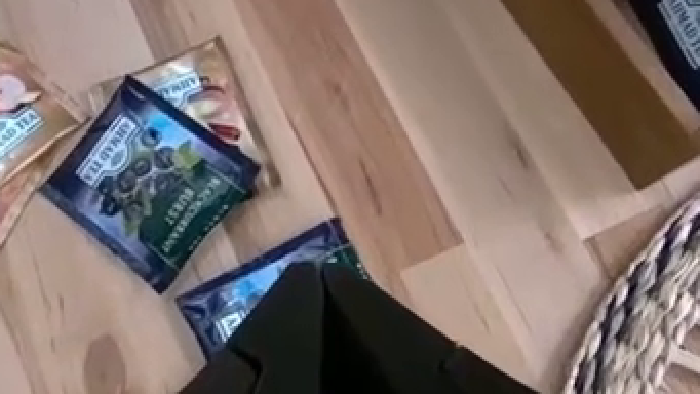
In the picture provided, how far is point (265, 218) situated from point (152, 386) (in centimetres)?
8.1

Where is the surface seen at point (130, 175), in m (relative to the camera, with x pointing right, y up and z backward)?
(-0.093, 0.009, -0.273)

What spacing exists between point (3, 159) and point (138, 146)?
5.9cm

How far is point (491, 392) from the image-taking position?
2.62 inches

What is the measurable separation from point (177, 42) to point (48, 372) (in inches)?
6.06

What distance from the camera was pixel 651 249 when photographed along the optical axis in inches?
11.10

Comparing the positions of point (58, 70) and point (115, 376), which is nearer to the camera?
point (115, 376)

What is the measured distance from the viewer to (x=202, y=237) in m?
0.27

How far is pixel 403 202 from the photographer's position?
0.935 feet

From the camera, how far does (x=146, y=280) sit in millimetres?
263

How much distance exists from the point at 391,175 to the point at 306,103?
0.05 meters

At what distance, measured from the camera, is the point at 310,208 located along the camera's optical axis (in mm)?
281

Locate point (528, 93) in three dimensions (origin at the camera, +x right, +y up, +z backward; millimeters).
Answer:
(77, 46, -303)

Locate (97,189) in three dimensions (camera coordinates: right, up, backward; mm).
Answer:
(-108, 3, -273)

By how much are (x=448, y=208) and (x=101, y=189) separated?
14.6 cm

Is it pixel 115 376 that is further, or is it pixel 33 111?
pixel 33 111

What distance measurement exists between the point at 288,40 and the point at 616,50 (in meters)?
0.14

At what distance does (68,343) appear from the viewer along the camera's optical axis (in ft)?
0.84

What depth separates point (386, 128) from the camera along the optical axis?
0.29 m

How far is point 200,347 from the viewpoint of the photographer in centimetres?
25.9

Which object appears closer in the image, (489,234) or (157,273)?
(157,273)
